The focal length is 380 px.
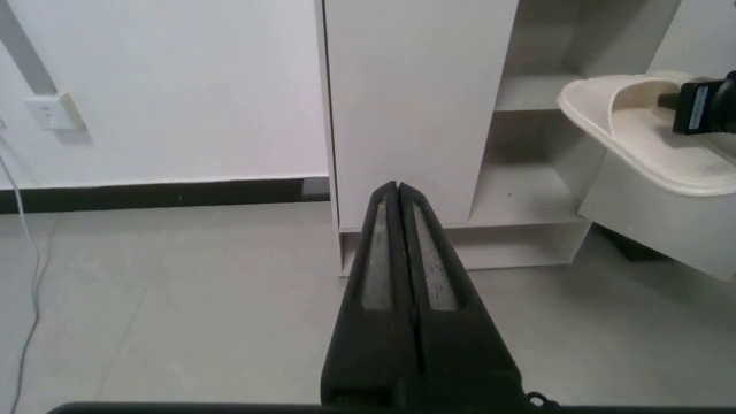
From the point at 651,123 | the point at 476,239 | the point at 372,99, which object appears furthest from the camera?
the point at 476,239

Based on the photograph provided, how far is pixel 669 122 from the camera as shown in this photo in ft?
1.04

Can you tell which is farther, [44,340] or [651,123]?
[44,340]

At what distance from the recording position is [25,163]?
744 millimetres

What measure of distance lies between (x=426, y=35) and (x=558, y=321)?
529 millimetres

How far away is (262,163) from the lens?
79.1 centimetres

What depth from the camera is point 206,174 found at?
79.2 centimetres

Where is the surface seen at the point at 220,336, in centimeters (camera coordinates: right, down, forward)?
(-24.1, 20.8, 61.5)

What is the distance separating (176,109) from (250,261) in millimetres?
320

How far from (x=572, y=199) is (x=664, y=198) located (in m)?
0.16

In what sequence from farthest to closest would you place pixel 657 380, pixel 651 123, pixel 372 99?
pixel 657 380, pixel 372 99, pixel 651 123

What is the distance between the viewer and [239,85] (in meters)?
0.68

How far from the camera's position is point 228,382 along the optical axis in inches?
22.11

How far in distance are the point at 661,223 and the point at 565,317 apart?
0.22m

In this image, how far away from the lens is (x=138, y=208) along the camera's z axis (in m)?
0.82

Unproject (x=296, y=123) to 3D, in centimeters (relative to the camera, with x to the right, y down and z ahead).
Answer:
(-13.8, -17.3, 73.8)

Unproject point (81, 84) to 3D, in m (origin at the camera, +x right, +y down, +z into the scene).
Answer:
(-0.508, -0.226, 0.658)

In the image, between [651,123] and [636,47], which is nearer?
[651,123]

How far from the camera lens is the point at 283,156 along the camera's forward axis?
783 millimetres

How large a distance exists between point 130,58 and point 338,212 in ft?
1.49

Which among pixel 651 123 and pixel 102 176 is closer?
pixel 651 123

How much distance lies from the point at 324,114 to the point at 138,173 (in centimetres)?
52.5

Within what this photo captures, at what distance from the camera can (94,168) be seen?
764 mm
